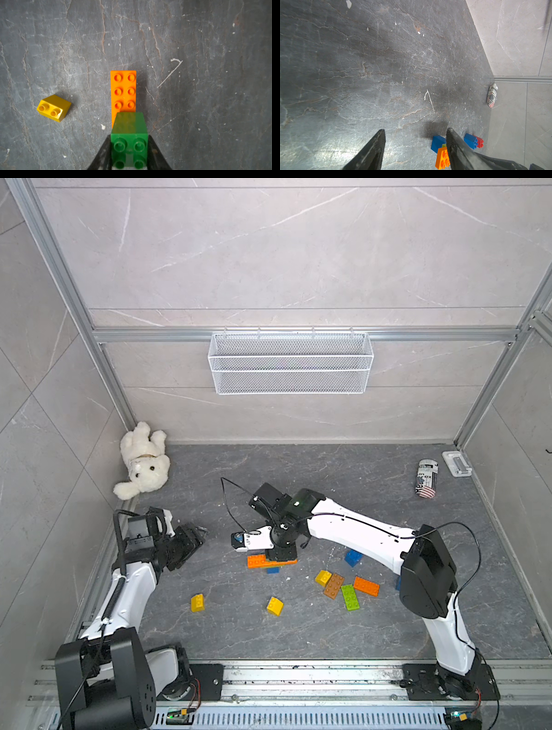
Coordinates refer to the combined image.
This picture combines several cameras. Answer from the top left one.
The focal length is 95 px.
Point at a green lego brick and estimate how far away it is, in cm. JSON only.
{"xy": [129, 132], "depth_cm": 8.0}
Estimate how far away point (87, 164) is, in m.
0.193
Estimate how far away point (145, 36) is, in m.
0.168
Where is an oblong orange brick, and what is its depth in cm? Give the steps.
Location: (123, 91)
Edge pixels: (111, 98), (135, 98)
Apparent size = 135 − 111 = 24 px
Physical size ≈ 3.1 cm
Depth = focal length × physical size ÷ apparent size = 95 × 3.1 ÷ 24 = 12.3 cm
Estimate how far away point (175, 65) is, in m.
0.186
